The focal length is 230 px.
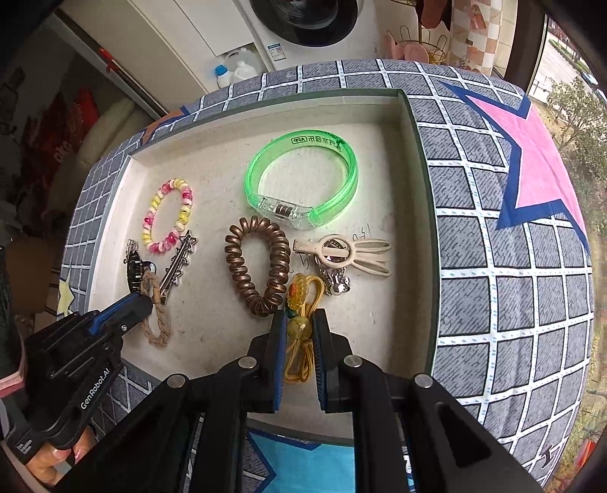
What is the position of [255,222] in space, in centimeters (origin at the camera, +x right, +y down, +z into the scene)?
(-2.6, -2.2, 14.0)

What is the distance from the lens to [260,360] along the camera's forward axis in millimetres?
78

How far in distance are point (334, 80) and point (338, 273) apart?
190 millimetres

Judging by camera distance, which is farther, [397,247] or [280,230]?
[280,230]

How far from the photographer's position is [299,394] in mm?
123

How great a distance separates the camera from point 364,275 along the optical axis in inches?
5.08

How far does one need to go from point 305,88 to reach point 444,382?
266 mm

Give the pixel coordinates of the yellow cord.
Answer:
(298, 364)

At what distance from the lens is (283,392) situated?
0.126 m

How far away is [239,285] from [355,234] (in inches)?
2.99

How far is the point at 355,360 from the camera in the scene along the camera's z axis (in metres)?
0.075

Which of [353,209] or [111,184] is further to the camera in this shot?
[111,184]

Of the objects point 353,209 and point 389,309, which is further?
point 353,209

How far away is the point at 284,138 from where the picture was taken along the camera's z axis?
0.507 feet

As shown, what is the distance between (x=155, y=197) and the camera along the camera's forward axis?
19.4 centimetres

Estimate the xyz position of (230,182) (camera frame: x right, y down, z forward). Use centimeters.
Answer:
(-5.4, -6.1, 17.6)

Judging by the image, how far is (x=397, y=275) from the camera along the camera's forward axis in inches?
4.84

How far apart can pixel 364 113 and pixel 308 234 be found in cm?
10.4
